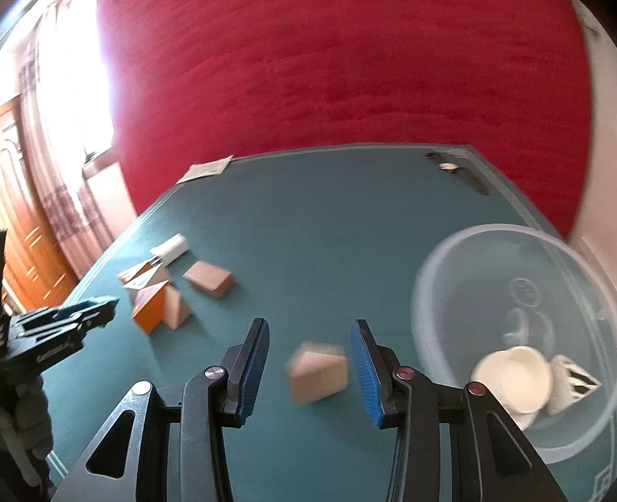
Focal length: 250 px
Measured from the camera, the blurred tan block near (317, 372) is 5 inches away.
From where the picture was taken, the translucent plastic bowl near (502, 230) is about 8 inches away.
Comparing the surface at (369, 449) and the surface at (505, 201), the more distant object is the surface at (505, 201).
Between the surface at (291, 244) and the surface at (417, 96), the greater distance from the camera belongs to the surface at (417, 96).
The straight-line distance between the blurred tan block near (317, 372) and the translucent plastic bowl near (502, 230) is 9 inches.
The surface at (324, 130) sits 23 inches from the camera.
